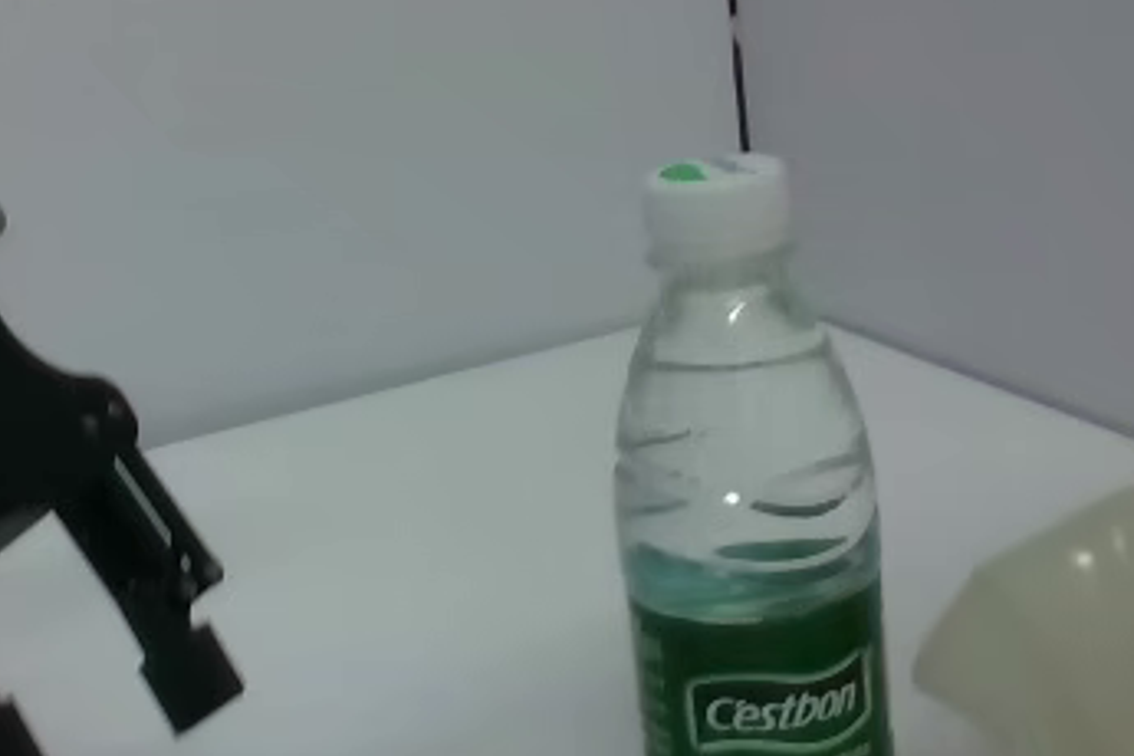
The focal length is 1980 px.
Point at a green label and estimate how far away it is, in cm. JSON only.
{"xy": [764, 714], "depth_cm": 45.0}
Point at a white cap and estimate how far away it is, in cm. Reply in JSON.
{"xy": [718, 208], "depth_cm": 42.7}
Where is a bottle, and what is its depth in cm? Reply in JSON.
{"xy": [741, 478], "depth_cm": 44.0}
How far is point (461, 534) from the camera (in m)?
0.745
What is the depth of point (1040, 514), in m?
0.686
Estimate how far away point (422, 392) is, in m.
0.913
